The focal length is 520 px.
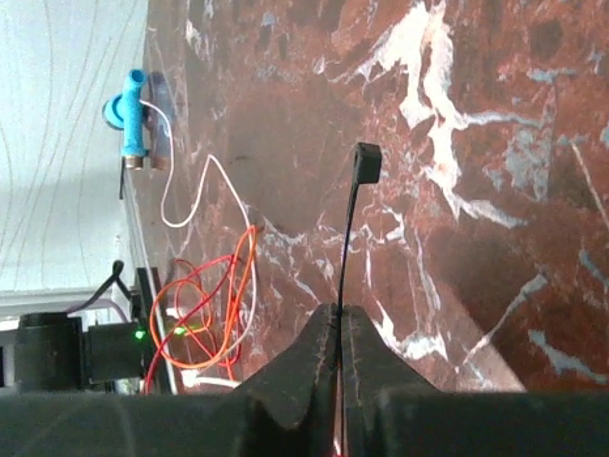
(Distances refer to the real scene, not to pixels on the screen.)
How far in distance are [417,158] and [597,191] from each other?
0.065 m

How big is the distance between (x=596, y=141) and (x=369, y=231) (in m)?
0.093

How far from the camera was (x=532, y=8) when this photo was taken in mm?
124

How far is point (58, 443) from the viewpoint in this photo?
32 millimetres

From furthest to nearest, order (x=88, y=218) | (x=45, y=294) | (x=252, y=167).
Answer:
(x=45, y=294) → (x=88, y=218) → (x=252, y=167)

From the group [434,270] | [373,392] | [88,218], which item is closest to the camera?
[373,392]

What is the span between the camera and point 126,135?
0.603 m

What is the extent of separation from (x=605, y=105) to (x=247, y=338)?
24.7cm

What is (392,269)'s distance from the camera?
17.7cm

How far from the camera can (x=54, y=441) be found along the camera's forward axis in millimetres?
33

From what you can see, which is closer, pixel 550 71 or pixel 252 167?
pixel 550 71

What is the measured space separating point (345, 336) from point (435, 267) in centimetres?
5.5

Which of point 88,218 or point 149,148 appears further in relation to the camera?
point 88,218

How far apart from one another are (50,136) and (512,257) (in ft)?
2.366

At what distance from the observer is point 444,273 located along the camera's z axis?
153 mm

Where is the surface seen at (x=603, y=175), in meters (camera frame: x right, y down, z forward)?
(0.065, -0.012, 0.106)

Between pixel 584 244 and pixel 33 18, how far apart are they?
2.188 ft

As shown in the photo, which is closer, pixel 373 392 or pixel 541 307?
pixel 373 392

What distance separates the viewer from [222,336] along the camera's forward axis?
0.356m

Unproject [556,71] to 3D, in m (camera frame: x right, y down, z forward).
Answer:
(0.059, -0.037, 0.117)

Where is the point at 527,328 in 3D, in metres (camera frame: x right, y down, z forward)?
(0.056, 0.025, 0.124)

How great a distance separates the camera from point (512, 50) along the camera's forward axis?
12.9 cm

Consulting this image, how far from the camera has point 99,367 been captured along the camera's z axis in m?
0.545
